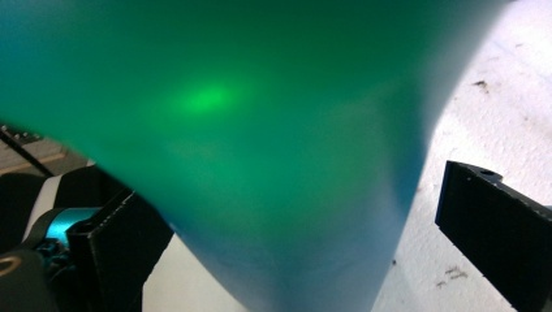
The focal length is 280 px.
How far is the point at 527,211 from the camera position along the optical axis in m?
0.067

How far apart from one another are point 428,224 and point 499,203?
0.087m

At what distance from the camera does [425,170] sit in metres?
0.173

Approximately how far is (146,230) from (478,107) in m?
0.219

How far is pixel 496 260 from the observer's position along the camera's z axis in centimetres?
7.5

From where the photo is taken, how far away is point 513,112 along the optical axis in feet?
0.616

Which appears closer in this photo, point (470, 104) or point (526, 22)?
point (470, 104)

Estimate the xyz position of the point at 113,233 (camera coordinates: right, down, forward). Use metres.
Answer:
(-0.037, 0.018, 0.064)

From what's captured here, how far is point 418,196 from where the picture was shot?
0.538ft

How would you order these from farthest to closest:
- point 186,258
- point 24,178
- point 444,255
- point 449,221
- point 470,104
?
point 24,178
point 470,104
point 186,258
point 444,255
point 449,221

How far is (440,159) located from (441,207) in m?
0.093

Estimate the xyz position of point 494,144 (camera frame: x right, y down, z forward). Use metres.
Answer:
(0.137, -0.007, 0.176)

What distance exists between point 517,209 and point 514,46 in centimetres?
22.6

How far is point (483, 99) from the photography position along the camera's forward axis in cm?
19.9

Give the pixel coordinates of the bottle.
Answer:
(261, 130)

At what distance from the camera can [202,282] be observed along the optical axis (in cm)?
15.7

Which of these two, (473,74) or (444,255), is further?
(473,74)

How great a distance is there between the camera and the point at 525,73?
206 millimetres
